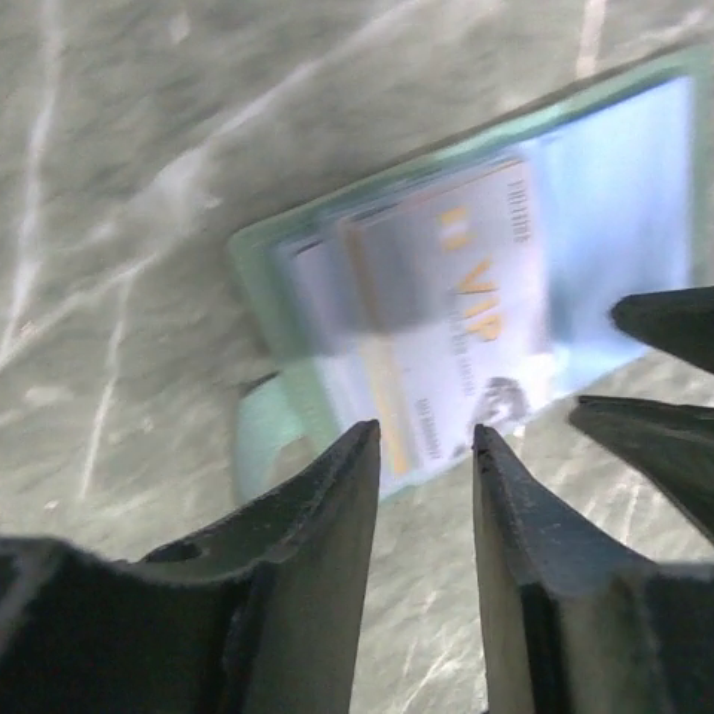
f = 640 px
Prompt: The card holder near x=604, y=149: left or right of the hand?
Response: I'd say right.

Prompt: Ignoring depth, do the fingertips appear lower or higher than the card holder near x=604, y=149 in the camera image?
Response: In the camera image, the fingertips appear lower than the card holder near x=604, y=149.

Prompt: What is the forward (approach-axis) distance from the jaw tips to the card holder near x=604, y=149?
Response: That'd be 10 centimeters.

